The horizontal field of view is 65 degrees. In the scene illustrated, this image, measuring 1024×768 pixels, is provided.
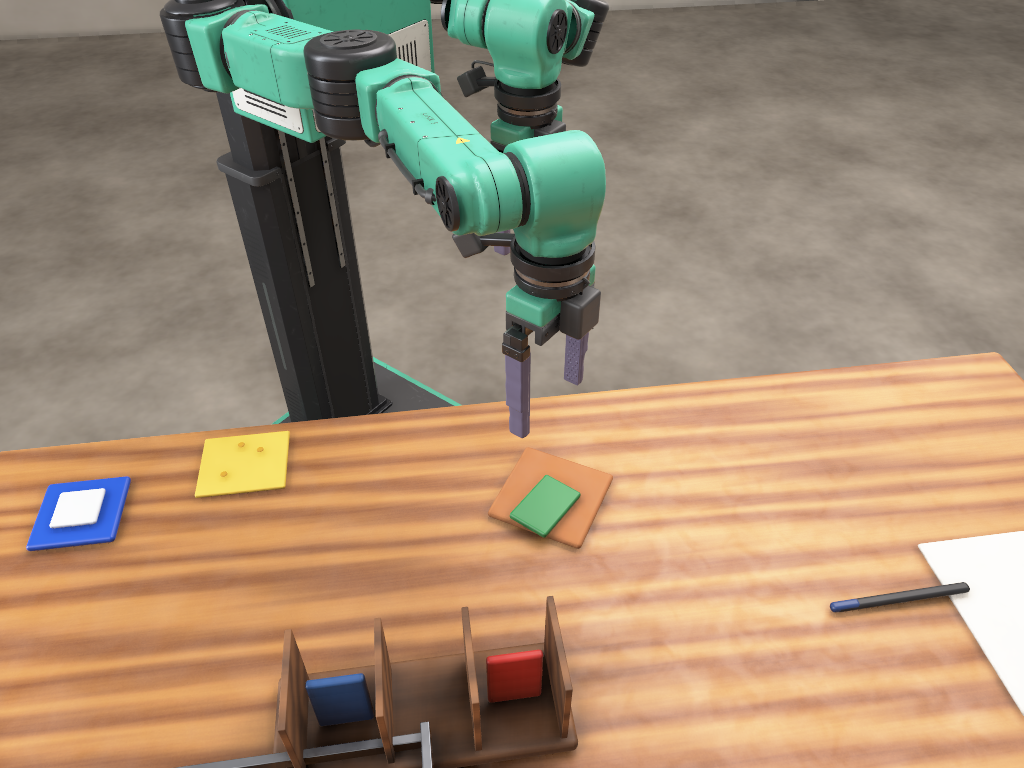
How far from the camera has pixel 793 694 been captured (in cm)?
73.1

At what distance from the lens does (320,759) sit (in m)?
0.667

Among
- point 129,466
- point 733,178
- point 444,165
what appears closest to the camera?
point 444,165

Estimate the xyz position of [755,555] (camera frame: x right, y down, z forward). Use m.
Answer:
(0.257, 0.181, 0.842)

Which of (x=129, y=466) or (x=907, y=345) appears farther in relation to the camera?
(x=907, y=345)

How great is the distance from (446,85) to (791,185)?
1.619 m

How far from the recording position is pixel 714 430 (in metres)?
0.976

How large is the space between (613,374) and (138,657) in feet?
5.248

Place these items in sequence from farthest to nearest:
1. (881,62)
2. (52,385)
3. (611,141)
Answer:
(881,62), (611,141), (52,385)

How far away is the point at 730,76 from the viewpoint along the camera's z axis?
12.179ft

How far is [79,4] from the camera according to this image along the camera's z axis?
13.087 feet

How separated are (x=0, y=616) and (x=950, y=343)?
2.348m

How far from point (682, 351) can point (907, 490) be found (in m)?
1.380

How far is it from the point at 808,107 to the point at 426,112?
326.0 centimetres

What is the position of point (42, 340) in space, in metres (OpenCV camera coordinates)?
(-1.355, -0.126, 2.304)

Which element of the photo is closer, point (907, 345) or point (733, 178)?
point (907, 345)

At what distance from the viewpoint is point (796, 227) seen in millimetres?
2752

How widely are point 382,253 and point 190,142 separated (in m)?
1.180

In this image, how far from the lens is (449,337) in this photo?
231.5 cm

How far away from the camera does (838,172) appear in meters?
3.038

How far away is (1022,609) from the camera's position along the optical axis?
2.590ft

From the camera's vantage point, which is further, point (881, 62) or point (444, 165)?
point (881, 62)

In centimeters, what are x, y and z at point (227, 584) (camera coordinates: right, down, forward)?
(-29.1, 20.5, 81.6)
